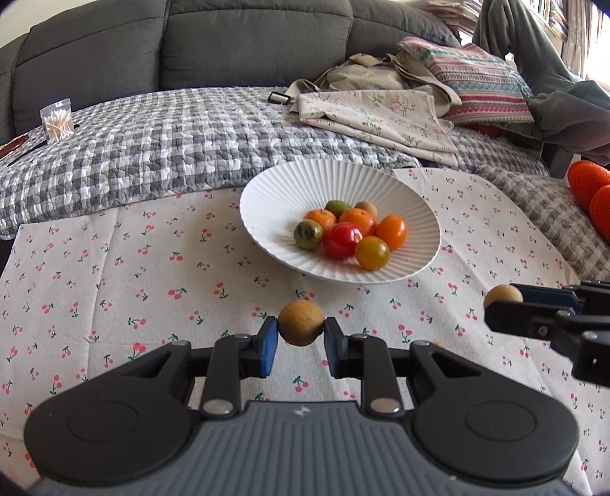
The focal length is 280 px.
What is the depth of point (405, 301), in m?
0.254
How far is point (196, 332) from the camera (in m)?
0.213
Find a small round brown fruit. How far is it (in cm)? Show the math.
Position in the image: (301, 322)
Edges: (284, 339), (317, 305)
Apparent span = sqrt((317 - 284)^2 + (339 - 305)^2) = 47 px
Real span: about 2.5 cm
Distance from the camera = focal length * real span / apparent span = 280 * 2.5 / 47 = 14.9 cm
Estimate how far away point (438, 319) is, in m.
0.239
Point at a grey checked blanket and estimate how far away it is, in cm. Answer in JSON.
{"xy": [153, 145], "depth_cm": 33.7}
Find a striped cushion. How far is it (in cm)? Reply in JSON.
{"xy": [480, 88], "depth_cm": 51.2}
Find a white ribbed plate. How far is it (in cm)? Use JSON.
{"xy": [275, 198], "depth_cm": 31.1}
